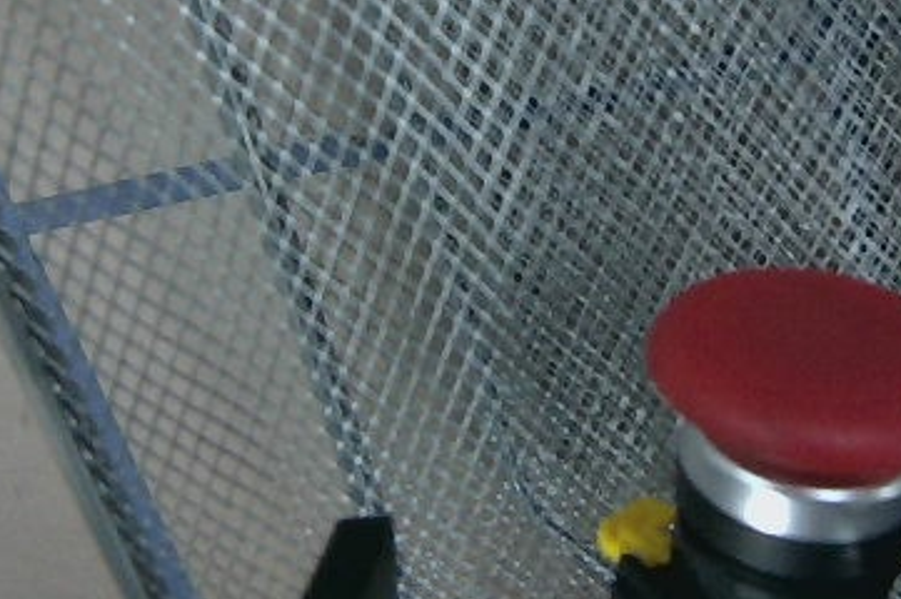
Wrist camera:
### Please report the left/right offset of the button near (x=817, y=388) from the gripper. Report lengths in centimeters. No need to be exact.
Around 3 cm right.

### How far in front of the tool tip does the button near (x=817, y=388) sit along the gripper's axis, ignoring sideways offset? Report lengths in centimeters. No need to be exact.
3 cm ahead.

